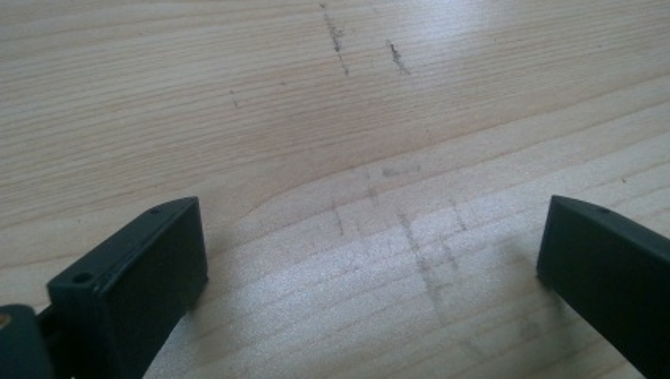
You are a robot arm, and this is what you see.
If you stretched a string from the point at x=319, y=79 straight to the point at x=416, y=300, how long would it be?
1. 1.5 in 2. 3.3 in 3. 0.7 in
2

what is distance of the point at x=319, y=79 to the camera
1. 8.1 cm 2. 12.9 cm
2

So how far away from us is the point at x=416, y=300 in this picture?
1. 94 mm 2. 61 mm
1

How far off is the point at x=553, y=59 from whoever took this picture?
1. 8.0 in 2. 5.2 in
2

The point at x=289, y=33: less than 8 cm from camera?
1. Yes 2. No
2

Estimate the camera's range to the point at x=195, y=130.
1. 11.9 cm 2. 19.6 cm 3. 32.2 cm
1

